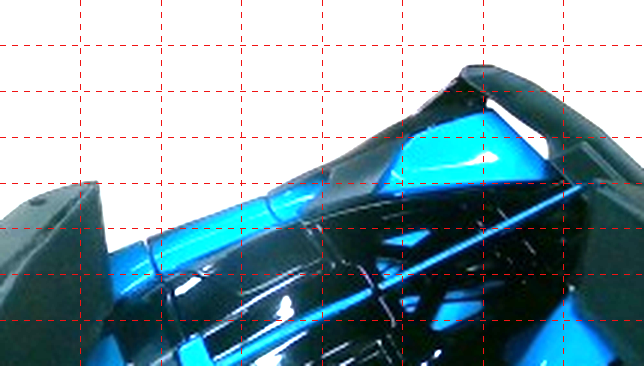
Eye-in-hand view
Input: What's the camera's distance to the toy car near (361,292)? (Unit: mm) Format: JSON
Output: {"result_mm": 87}
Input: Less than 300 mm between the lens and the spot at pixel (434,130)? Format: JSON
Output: {"result": true}
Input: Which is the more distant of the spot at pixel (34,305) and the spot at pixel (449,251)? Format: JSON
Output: {"result": "spot at pixel (449,251)"}
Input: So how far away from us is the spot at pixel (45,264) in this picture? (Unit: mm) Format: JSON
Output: {"result_mm": 69}
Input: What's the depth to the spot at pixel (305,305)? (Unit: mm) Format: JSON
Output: {"result_mm": 86}
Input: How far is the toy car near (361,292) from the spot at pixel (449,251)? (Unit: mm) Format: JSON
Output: {"result_mm": 18}
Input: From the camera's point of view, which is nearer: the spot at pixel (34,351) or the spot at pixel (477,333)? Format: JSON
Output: {"result": "spot at pixel (34,351)"}
